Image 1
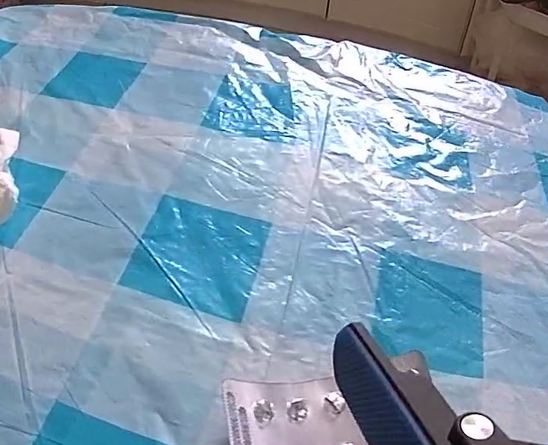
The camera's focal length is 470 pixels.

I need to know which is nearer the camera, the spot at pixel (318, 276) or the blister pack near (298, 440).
The blister pack near (298, 440).
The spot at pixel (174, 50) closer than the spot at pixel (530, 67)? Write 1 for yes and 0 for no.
1
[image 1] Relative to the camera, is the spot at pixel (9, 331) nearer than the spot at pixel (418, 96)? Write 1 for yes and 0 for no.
1
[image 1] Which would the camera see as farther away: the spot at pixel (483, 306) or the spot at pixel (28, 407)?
The spot at pixel (483, 306).
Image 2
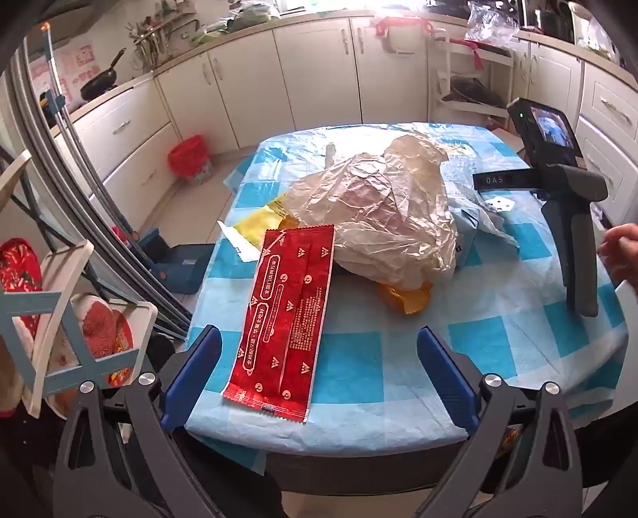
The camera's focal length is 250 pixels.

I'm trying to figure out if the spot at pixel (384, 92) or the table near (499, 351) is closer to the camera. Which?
The table near (499, 351).
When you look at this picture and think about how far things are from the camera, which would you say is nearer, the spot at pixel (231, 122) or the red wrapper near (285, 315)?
The red wrapper near (285, 315).
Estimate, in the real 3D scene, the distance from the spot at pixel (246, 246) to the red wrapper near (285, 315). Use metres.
0.101 meters.
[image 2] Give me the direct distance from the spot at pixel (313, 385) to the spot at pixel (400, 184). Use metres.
0.166 meters.
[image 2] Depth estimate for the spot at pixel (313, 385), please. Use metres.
0.154 meters.
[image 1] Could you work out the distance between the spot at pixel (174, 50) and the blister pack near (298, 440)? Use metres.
0.266 meters.
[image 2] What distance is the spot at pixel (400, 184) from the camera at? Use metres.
0.184 meters.
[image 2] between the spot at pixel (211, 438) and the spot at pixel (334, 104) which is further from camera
The spot at pixel (334, 104).
